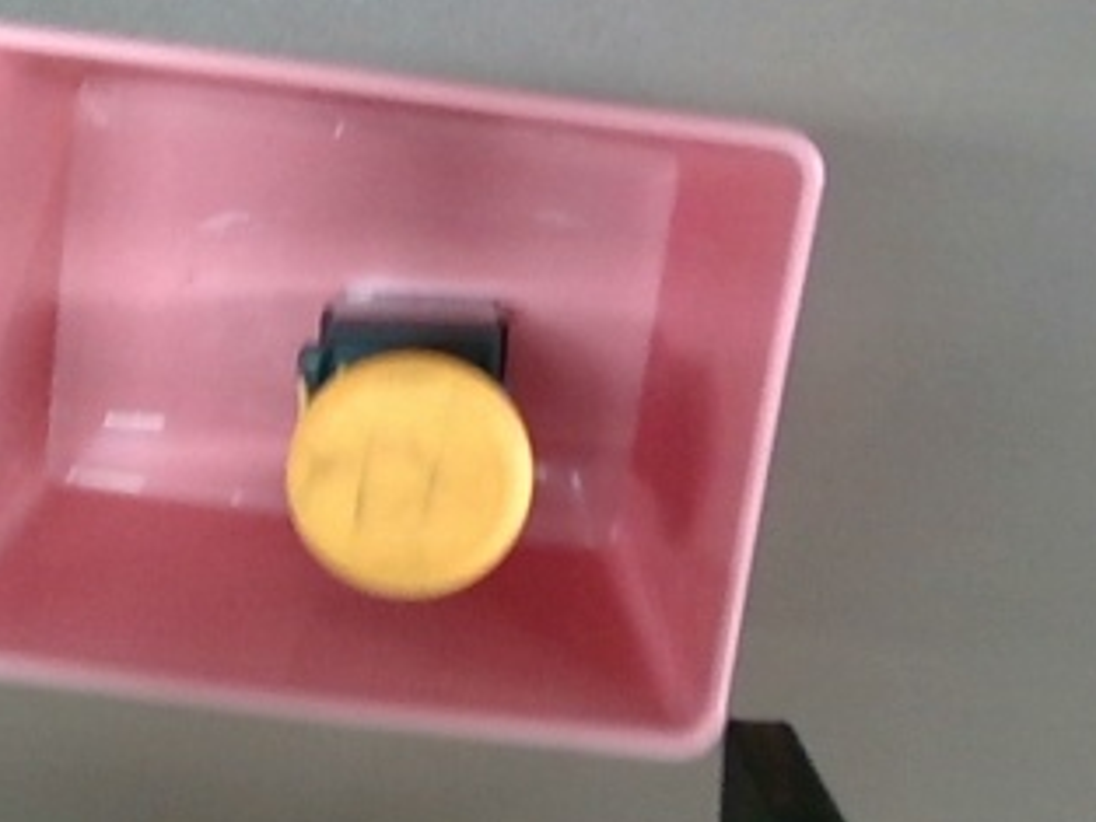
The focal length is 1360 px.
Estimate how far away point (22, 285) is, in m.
0.261
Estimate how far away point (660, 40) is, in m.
0.280
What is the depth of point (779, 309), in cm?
22.6
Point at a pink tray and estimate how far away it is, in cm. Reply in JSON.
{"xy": [141, 218], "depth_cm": 28.4}
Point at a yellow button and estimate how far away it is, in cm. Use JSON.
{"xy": [411, 456], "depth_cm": 21.1}
